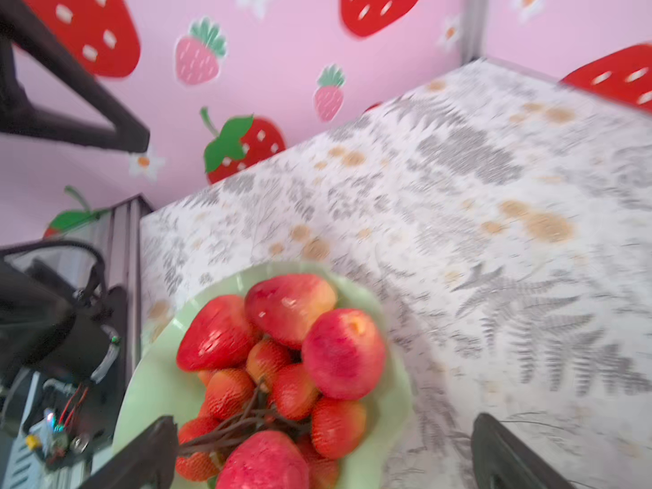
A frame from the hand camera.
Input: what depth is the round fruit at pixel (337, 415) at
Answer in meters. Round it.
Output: About 0.20 m
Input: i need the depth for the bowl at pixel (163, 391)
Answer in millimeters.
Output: About 262 mm
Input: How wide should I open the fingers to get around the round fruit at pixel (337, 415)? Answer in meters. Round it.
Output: About 0.04 m
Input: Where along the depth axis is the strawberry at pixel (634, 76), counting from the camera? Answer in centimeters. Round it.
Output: About 43 cm
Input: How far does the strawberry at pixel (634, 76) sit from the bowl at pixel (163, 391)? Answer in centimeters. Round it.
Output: About 70 cm
